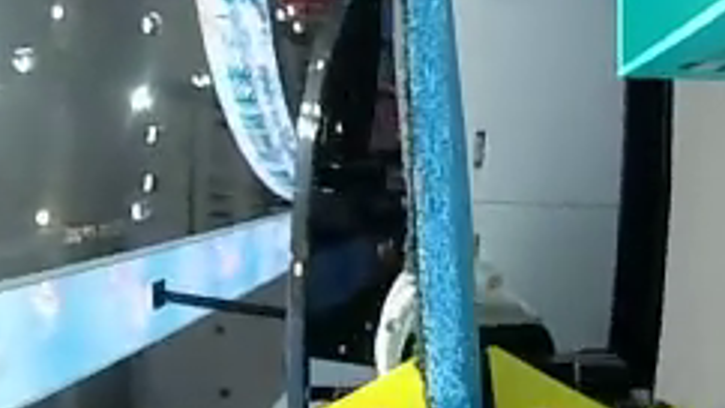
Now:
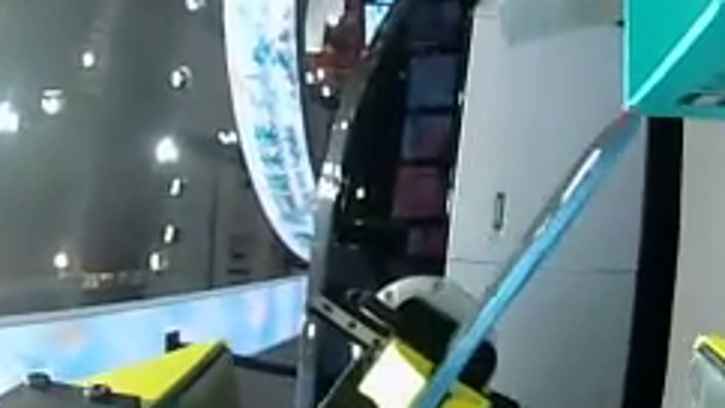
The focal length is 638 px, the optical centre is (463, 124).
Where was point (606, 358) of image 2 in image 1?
[592, 292]
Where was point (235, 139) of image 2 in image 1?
[208, 81]
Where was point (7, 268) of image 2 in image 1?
out of view
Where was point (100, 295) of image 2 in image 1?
[84, 250]
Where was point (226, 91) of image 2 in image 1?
[197, 33]
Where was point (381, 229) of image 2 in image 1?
[362, 169]
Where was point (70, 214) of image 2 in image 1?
[49, 171]
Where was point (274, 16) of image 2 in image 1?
out of view
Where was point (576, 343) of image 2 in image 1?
[562, 278]
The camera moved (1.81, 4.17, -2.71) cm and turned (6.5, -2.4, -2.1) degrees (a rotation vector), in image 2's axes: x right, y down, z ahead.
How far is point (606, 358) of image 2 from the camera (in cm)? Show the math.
Match in image 1: (592, 292)
Lens distortion: too large to triangulate
Depth by eye ≈ 252.7 cm
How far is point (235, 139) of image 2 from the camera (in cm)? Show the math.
Match in image 1: (208, 81)
Lens distortion: too large to triangulate
Depth by eye ≈ 739.9 cm
